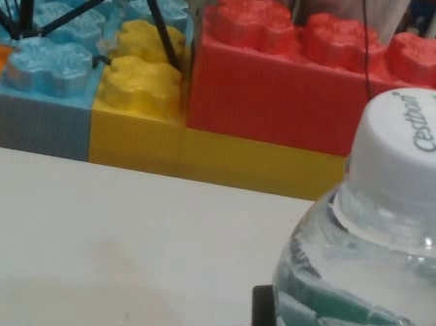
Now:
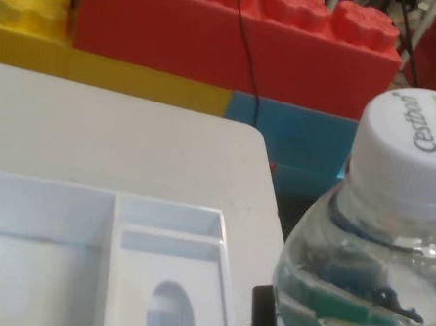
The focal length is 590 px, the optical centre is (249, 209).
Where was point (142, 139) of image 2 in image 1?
[279, 248]
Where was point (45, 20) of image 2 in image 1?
[157, 100]
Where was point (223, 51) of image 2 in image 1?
[347, 119]
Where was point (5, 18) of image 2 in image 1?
[115, 100]
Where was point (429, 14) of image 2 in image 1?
out of view
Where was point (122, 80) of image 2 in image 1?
[236, 156]
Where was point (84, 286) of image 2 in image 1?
out of view
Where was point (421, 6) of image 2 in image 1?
out of view
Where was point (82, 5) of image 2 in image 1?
[196, 83]
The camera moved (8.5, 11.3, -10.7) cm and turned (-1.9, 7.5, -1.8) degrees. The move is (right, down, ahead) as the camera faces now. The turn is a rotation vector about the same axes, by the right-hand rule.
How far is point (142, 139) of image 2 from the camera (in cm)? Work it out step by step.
Match in image 1: (279, 248)
Lens distortion: small
Without the rotation = (279, 248) rotated by (1.9, -7.5, 1.8) degrees = (201, 228)
Shift in y = 228 − 139 = 89 px
Pixels from centre = 228 − 209 = 19 px
Depth = (focal length × move down − pixels from centre × move ahead) ÷ shift = (590 × 11.3 − 19 × (-10.7)) ÷ 89 = (6667 − (-203.3)) ÷ 89 = 6870.3 ÷ 89 = 77.2 cm
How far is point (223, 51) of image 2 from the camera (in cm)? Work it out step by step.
Match in image 1: (347, 119)
Lens distortion: small
Without the rotation = (347, 119) rotated by (1.9, -7.5, 1.8) degrees = (272, 102)
Shift in y = 102 − 51 = 51 px
Pixels from centre = 102 − 209 = -107 px
Depth = (focal length × move down − pixels from centre × move ahead) ÷ shift = (590 × 11.3 − (-107) × (-10.7)) ÷ 51 = (6667 − 1144.9) ÷ 51 = 5522.1 ÷ 51 = 108.3 cm
